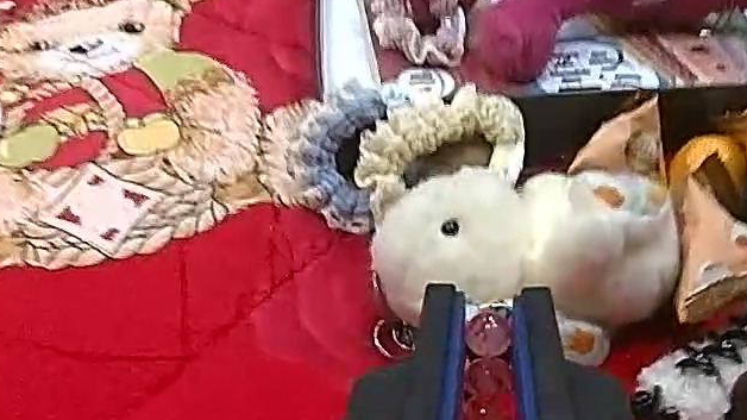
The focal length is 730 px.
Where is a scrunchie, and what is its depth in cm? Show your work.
Pixel: (409, 135)
Endpoints: (355, 171), (522, 124)
Size in pixels = √((522 - 355)² + (171 - 124)²) = 173 px
Actual size ≈ 7.0 cm
Distance = focal length · actual size / size in pixels = 730 · 7.0 / 173 = 29.5 cm
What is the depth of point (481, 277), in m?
0.230
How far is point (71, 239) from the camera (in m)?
0.269
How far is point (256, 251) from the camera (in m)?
0.278
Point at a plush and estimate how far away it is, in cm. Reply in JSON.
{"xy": [594, 237], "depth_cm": 22.1}
